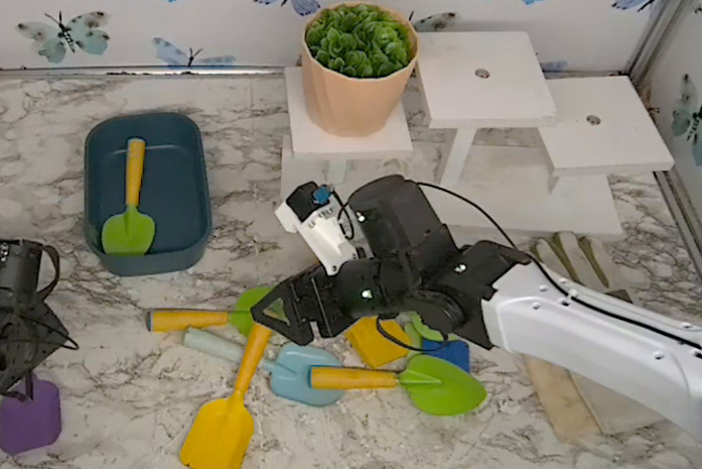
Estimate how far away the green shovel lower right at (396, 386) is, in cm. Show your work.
Opposite edges: (311, 386), (481, 386)
Real span ≈ 20.8 cm
Span in the image = 481 - 311 = 170 px
Focal length ≈ 760 px
Distance = focal length × real span / span in the image = 760 × 20.8 / 170 = 93.0 cm
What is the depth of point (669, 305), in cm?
97.8
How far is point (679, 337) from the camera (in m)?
0.502
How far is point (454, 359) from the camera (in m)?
0.926
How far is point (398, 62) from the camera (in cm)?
87.2
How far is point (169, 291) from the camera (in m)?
0.989
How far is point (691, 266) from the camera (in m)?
1.019
